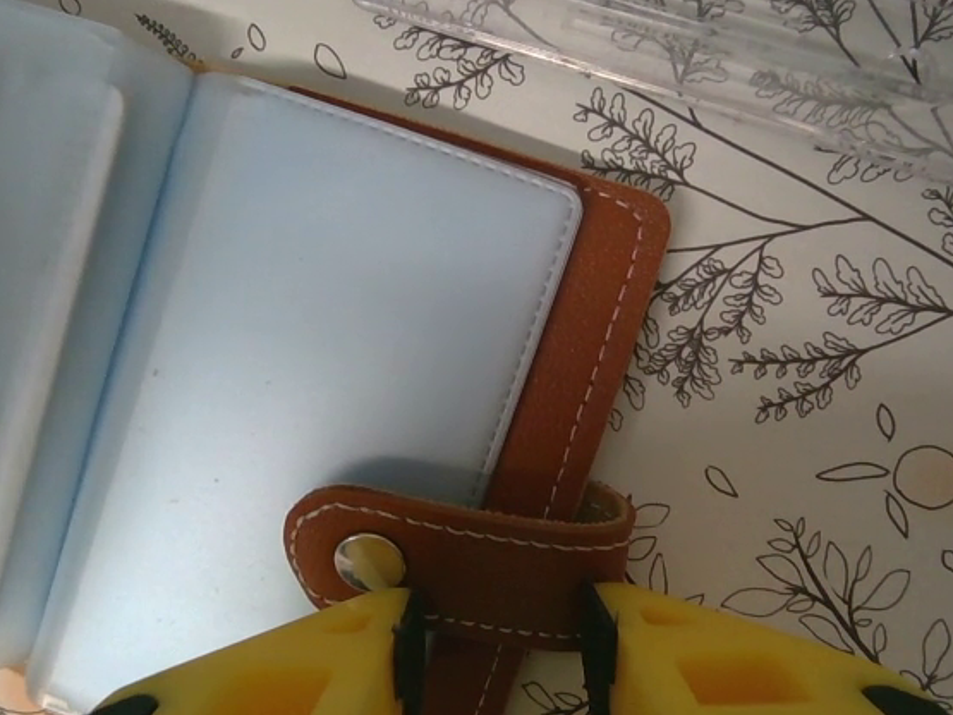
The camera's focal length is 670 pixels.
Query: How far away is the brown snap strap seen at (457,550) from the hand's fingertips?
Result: About 14mm
